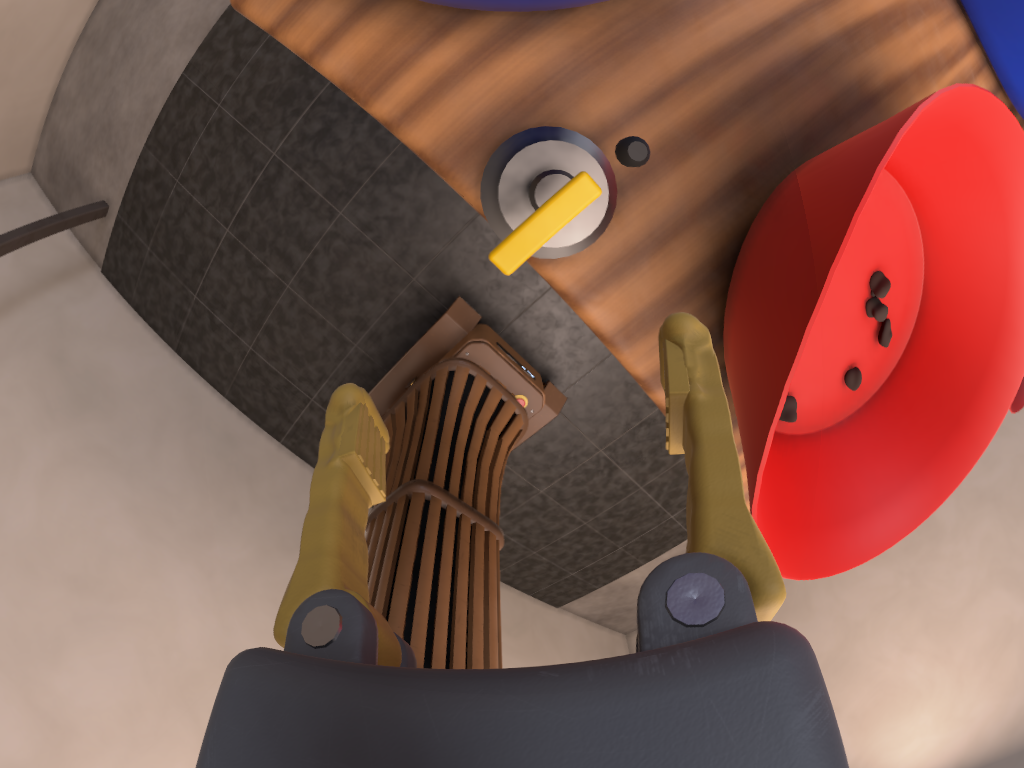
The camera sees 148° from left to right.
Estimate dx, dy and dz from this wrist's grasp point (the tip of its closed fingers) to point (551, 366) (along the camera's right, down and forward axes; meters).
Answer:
(0.126, -0.055, 1.128)

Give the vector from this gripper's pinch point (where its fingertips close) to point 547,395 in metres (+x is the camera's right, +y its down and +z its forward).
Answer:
(0.107, 0.035, 1.052)

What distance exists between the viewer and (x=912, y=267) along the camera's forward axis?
27.3 cm

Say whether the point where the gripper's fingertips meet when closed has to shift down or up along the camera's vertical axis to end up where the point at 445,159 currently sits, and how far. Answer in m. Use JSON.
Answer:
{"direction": "up", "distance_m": 0.161}

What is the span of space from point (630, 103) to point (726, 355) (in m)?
0.220

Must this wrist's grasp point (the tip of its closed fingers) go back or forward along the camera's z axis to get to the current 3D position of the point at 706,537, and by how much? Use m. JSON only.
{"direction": "back", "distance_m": 0.077}

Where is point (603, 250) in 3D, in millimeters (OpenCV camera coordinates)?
(71, -103, 289)

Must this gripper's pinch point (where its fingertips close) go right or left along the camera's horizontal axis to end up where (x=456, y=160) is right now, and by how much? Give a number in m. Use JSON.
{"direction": "left", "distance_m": 0.040}

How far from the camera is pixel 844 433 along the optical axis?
361mm

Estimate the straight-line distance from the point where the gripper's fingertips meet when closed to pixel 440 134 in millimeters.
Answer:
213

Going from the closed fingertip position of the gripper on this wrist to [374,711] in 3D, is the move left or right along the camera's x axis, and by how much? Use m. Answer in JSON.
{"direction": "left", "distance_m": 0.017}

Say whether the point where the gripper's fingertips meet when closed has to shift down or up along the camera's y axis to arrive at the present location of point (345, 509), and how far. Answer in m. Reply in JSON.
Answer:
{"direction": "down", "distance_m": 0.034}

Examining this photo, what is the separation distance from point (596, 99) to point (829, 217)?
0.181m

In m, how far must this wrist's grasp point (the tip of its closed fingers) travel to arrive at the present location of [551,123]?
0.214

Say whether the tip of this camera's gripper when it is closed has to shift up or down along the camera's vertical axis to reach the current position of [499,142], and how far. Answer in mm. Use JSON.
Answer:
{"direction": "up", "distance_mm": 172}

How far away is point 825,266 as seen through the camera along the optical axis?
0.132 meters

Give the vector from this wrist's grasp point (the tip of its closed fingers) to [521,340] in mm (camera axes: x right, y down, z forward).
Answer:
(29, -134, 1079)

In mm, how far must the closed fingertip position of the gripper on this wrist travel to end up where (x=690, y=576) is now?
94

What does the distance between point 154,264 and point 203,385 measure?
51.8cm

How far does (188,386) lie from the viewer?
1160 mm
